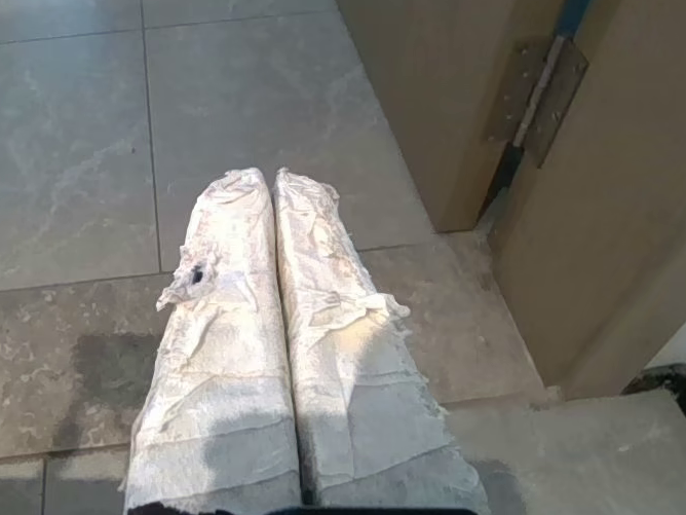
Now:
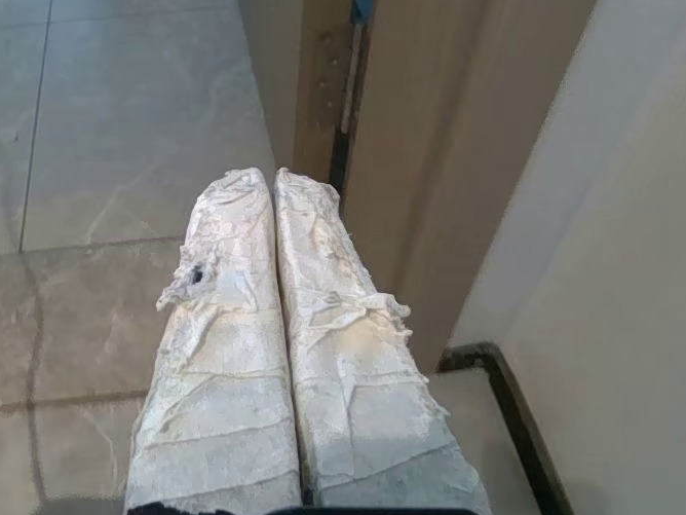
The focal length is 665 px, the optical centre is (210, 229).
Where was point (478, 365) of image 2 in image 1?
[664, 385]
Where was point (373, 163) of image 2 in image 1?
[582, 181]
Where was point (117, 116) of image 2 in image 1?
[235, 126]
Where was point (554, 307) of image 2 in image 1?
out of view
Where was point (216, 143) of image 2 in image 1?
[344, 154]
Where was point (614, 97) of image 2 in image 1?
out of view
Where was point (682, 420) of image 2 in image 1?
out of view
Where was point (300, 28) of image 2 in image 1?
[495, 39]
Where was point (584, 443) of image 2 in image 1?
out of view
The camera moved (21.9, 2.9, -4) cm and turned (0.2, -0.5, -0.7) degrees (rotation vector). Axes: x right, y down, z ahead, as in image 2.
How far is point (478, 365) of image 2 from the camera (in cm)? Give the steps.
In image 1: (664, 385)
Lens distortion: too large to triangulate
Estimated depth ≈ 84.1 cm
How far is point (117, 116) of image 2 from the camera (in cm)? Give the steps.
In image 1: (235, 126)
Lens distortion: small
Corrected for the turn = (235, 126) rotated by (-0.2, 0.5, 0.7) degrees = (242, 129)
Shift in x = 242 - 117 = 125 px
Pixels from centre = 242 - 210 = 32 px
Depth = (focal length · move right - pixels from centre · move ahead) / shift = (665 · 21.9 - 32 · (-4)) / 125 = (14563.5 - (-128)) / 125 = 14691.5 / 125 = 117.5 cm
